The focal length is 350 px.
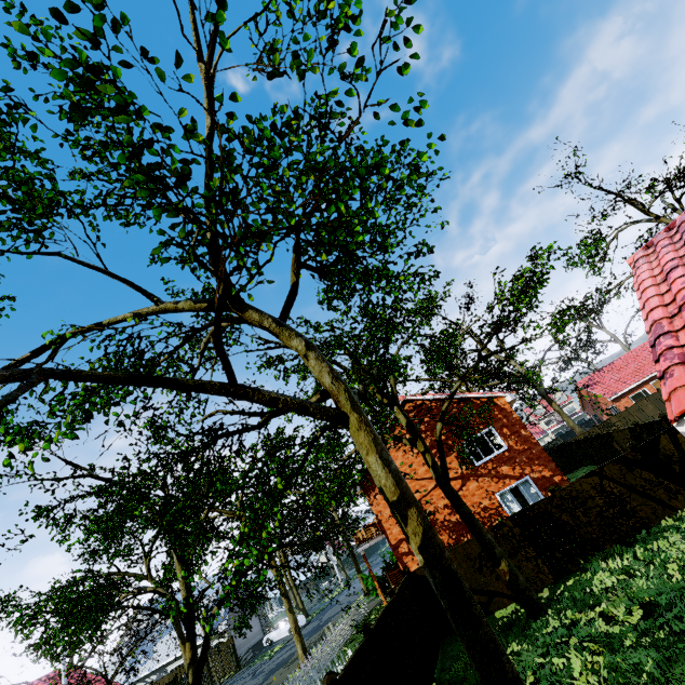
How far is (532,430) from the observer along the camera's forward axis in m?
73.4

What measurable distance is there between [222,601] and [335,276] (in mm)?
13528

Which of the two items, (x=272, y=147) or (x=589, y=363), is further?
(x=589, y=363)

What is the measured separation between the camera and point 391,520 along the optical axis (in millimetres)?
19954

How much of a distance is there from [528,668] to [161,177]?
1359cm

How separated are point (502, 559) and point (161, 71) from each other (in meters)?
14.5

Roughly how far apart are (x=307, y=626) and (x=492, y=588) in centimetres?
2983

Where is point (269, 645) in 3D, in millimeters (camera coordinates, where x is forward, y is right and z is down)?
(34030, -7163, 29748)

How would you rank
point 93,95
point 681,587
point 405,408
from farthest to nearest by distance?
1. point 405,408
2. point 681,587
3. point 93,95

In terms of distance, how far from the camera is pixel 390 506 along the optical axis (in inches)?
222

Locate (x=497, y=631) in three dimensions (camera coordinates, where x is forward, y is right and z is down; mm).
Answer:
(11288, 5047, 9411)

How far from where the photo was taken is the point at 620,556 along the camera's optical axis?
38.2ft

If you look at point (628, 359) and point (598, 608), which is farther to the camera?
point (628, 359)

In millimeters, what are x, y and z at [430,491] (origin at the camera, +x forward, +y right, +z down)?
(19746, 5020, 8473)

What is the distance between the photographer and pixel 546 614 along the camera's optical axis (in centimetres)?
1033

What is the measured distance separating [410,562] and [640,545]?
37.2 feet

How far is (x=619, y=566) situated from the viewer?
10773mm

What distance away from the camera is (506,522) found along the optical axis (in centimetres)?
1361

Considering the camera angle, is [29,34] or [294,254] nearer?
[29,34]

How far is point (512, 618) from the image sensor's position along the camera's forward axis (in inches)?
456

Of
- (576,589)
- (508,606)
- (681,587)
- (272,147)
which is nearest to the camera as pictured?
(272,147)

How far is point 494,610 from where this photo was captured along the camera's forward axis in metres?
12.9

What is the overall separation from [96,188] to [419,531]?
11.3 m
